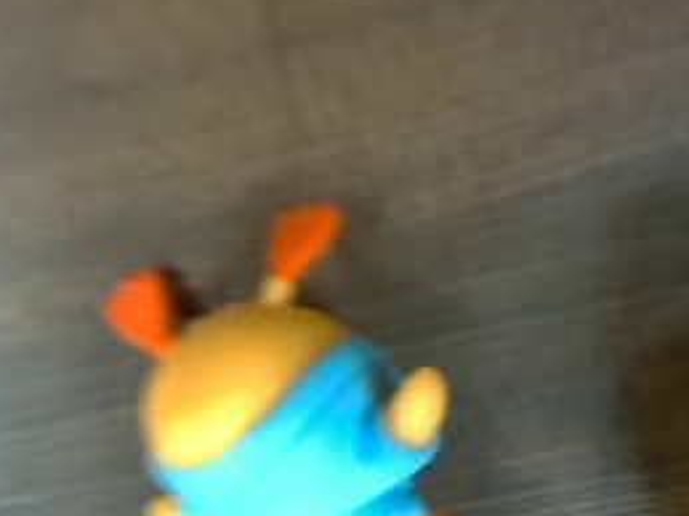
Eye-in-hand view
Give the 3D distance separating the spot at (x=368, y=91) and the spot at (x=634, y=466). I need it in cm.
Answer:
Approximately 11.2cm.
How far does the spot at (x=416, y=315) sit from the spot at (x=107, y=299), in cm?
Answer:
Approximately 7.5cm.
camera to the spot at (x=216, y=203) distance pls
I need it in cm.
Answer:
Approximately 20.6cm.
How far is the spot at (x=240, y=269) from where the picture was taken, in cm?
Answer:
Approximately 20.8cm.
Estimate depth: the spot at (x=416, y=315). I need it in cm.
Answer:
Approximately 21.3cm.
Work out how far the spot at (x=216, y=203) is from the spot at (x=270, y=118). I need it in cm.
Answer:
Approximately 2.3cm.
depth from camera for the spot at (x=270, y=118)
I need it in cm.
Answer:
Approximately 20.5cm.
